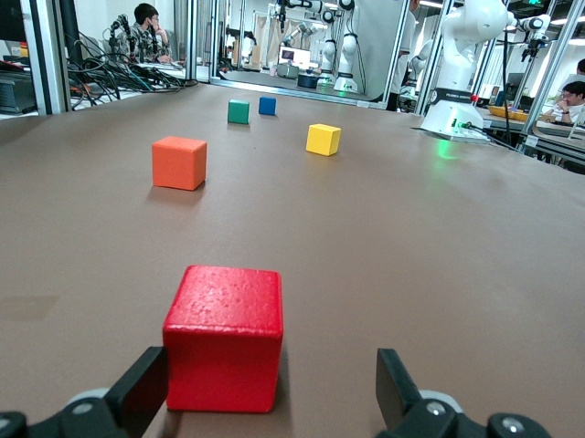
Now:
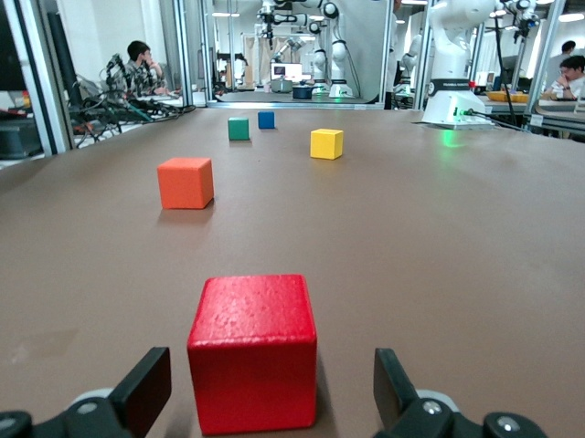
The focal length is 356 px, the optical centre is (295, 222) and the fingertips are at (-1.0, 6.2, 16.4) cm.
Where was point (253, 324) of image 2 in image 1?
[226, 315]
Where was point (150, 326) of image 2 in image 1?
[129, 302]
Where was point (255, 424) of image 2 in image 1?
[217, 405]
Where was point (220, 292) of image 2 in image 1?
[199, 280]
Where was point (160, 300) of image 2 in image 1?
[141, 278]
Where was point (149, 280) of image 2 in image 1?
[132, 257]
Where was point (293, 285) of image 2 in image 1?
[269, 281]
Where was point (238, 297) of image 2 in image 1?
[215, 287]
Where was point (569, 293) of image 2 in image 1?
[524, 316]
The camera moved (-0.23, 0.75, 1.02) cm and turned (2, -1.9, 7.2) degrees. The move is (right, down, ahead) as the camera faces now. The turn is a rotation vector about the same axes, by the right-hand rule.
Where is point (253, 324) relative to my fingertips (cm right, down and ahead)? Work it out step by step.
Match in image 1: (226, 315)
Lens distortion: small
With the camera's turn undone = (226, 315) rotated by (-2, 1.9, -7.2) degrees = (251, 335)
Disparity in y = 335 - 324 = 11 px
Pixels from centre = 335 - 222 = 113 px
Depth = (focal length * move down - pixels from centre * move ahead) / disparity = (356 * 0.75 - 113 * 1.02) / 11 = (267 - 115.26) / 11 = 151.74 / 11 = 13.8 cm
Right of the camera = (x - centre x) * depth / focal length = (253 - 295) * 13.8 / 356 = -1.6 cm
Down from the camera = (y - centre y) * depth / focal length = (324 - 222) * 13.8 / 356 = 4.0 cm
From the fingertips = (right, down, depth) - fingertips = (-1.6, 4.0, 13.8) - (-1.0, 6.2, 16.4) = (-0.6, -2.2, -2.6) cm
Would the fingertips close on that exact spot? no
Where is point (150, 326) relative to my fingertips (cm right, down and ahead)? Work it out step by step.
Match in image 1: (129, 302)
Lens distortion: small
With the camera's turn undone = (129, 302) rotated by (-2, 1.9, -7.2) degrees = (154, 333)
Disparity in y = 333 - 326 = 7 px, too small to triangulate
Depth by eye: about 21.2 cm
Right of the camera = (x - centre x) * depth / focal length = (150 - 295) * 21.2 / 356 = -8.6 cm
Down from the camera = (y - centre y) * depth / focal length = (326 - 222) * 21.2 / 356 = 6.2 cm
From the fingertips = (right, down, depth) - fingertips = (-8.6, 6.2, 21.2) - (-1.0, 6.2, 16.4) = (-7.6, 0.0, 4.8) cm
Would the fingertips close on that exact spot? no
